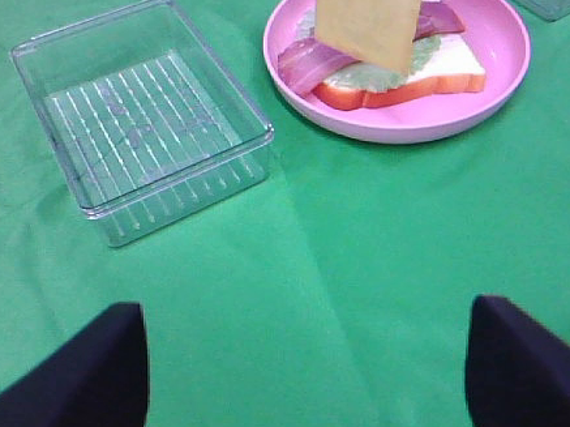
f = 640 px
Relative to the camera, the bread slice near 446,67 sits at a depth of 19.8 inches.
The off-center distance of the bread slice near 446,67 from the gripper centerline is 4.6 inches right.
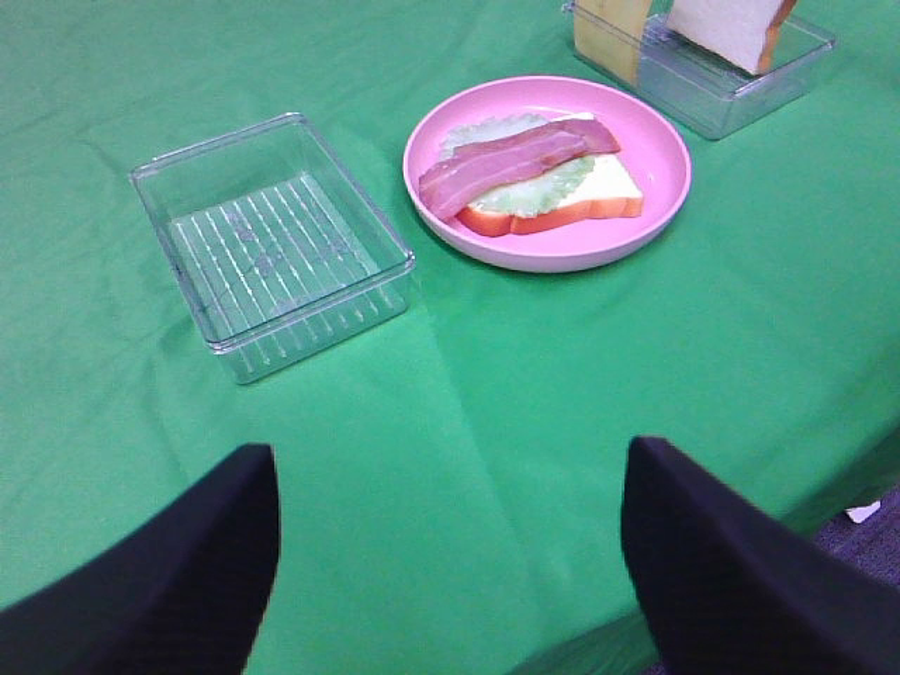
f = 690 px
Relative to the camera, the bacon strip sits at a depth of 20.1 inches.
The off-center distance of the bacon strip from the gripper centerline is 1.2 inches right.
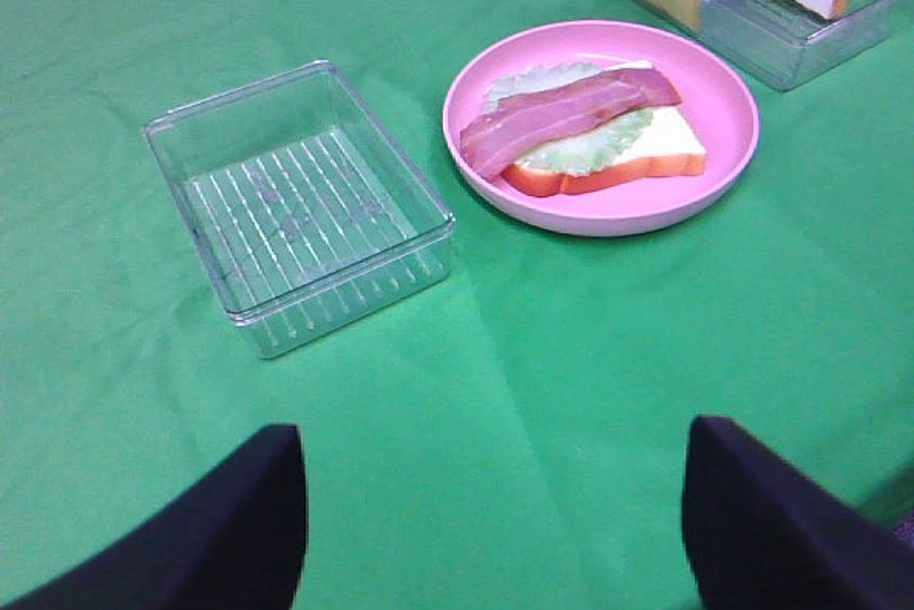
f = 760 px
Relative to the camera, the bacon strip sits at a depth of 20.1 inches.
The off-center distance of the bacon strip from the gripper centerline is 1.2 inches right.
